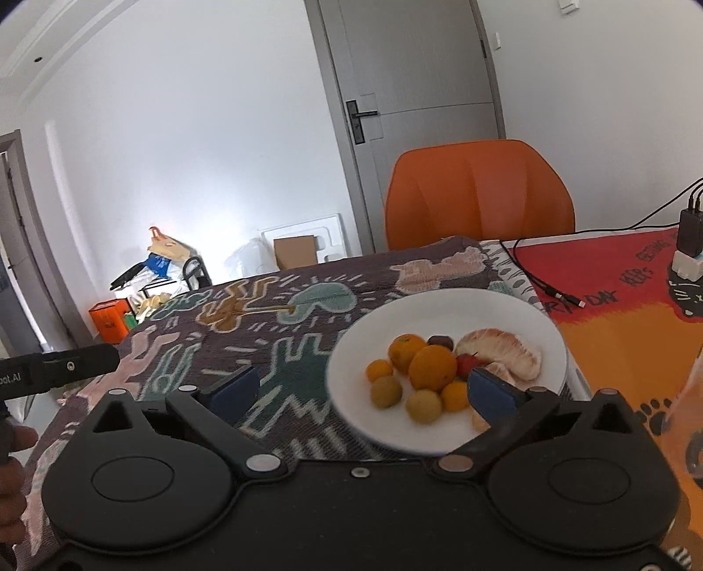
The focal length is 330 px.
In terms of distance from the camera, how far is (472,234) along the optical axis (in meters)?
0.78

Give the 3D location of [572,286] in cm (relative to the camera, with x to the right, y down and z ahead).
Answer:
(28.3, -0.5, 37.4)

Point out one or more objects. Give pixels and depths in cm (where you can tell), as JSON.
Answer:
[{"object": "white plate", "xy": [440, 308], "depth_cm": 34.3}, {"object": "red fruit", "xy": [466, 365]}, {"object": "dark fruit", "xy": [440, 341]}, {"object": "red-orange mat", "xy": [615, 299], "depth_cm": 32.7}, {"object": "patterned tablecloth", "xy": [264, 316], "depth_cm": 46.3}, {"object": "orange chair", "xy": [479, 193], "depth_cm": 76.6}]

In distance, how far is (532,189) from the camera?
0.70 meters

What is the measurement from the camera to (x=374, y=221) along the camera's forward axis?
5.805 feet

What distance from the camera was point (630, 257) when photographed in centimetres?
39.8

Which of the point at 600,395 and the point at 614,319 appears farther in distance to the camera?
the point at 614,319

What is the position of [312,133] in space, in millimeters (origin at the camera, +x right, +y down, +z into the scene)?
(-251, -816, 1566)

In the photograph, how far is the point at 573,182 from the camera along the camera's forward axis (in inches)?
38.38

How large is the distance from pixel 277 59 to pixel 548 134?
1.37 meters

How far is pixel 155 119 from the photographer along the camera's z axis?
59.27 inches

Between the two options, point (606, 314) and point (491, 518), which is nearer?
point (491, 518)

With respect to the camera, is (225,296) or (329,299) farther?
(225,296)

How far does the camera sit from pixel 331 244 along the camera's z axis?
5.944 feet

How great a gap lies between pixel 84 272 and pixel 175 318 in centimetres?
247.1

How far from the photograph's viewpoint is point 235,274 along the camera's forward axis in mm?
1775

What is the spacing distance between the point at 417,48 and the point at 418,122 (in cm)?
41.5

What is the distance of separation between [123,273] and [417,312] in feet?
7.38
